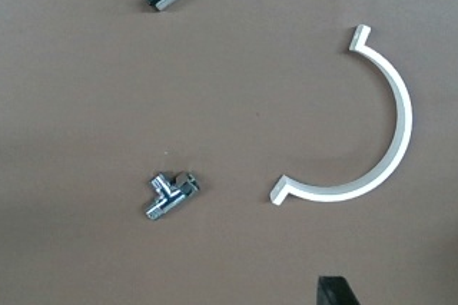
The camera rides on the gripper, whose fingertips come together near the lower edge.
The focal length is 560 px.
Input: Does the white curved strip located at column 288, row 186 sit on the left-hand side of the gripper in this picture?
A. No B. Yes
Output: A.
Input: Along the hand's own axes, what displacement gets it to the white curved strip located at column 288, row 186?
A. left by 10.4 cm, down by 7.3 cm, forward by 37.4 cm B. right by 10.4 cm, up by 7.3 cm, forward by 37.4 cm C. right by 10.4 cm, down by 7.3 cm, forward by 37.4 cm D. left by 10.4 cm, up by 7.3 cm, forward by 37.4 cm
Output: C.
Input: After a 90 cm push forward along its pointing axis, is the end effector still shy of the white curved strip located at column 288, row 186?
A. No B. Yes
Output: A.
